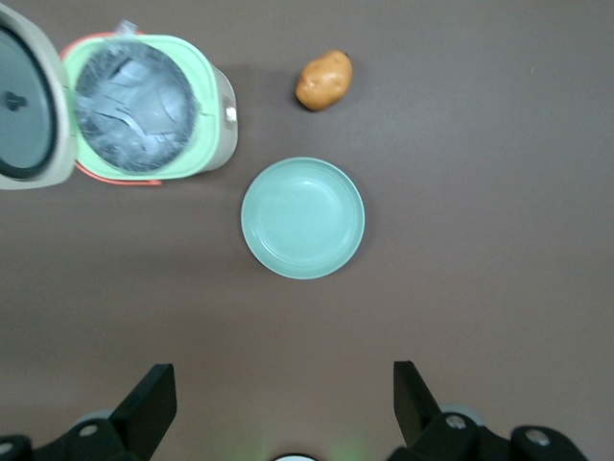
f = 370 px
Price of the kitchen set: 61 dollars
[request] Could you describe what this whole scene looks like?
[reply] A brownish-grey surface is seen from above, with a turquoise plate near the middle and a potato just above it. At the upper left is a white and pale green appliance with its lid open, showing a shiny metallic inside. Two black gripper parts reach in from the bottom corners.
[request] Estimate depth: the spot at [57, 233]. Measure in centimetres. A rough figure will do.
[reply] 63 cm
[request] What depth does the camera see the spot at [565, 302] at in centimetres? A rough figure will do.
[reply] 63 cm
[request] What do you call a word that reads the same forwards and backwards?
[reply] A palindrome
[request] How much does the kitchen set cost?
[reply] 61 dollars
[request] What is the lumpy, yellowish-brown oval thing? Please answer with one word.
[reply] Potato
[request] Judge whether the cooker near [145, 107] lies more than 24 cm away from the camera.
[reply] yes
